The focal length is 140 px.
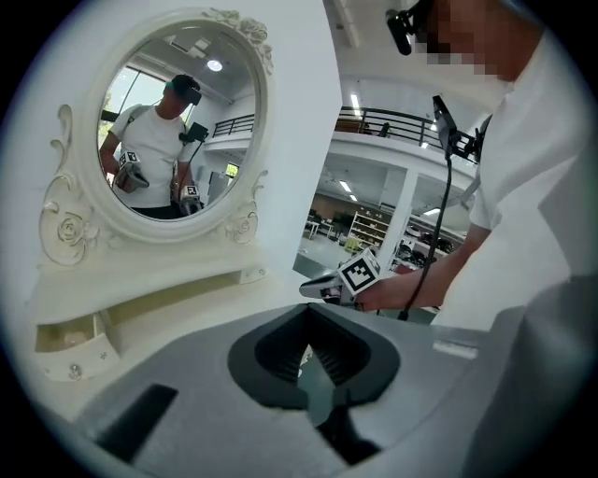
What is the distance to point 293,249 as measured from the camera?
1.085 metres

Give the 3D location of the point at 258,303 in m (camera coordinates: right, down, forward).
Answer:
(-0.138, 0.211, 0.417)

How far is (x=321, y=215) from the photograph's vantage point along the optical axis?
557.7 cm

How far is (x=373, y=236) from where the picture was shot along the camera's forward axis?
5047mm

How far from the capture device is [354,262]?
27.5 cm

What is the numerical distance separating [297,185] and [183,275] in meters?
0.710

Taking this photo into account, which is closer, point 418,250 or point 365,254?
point 365,254

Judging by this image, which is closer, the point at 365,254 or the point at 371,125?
the point at 365,254

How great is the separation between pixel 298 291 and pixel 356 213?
17.236 feet

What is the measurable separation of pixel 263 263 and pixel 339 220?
5211 millimetres

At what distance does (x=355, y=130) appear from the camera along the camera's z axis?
8.623 feet

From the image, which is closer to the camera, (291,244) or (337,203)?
(291,244)

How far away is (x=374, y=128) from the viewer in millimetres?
2647

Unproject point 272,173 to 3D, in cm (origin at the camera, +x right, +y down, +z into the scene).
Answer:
(-12.5, -28.0, 56.7)

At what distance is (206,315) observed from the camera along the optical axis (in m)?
0.300

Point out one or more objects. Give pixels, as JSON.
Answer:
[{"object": "small drawer", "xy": [78, 341]}]

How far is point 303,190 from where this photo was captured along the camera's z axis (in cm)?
88.6

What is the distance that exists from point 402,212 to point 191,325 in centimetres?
299.6
